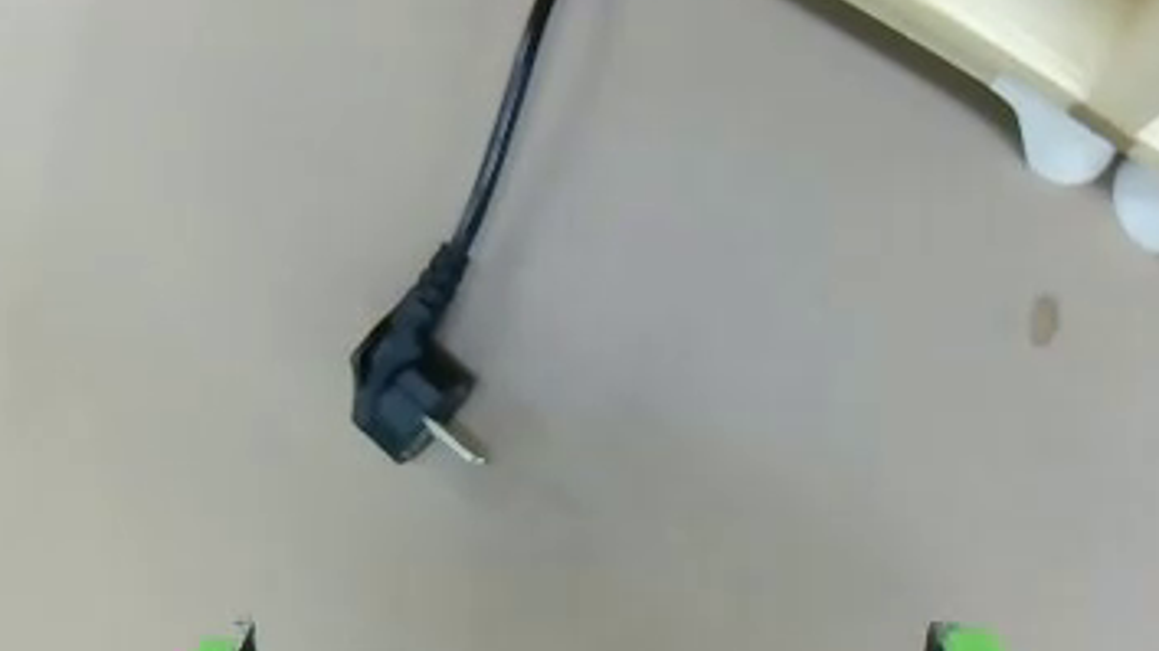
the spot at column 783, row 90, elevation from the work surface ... 0.0cm
